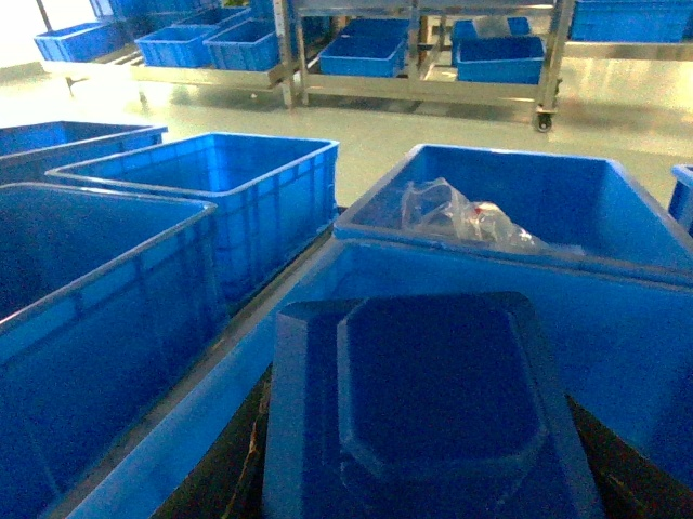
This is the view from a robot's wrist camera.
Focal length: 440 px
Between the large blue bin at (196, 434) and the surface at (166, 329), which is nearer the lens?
The large blue bin at (196, 434).
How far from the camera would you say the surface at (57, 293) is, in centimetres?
Roughly 32.2 cm.
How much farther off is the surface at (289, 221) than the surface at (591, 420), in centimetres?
Roughly 65.4 cm.
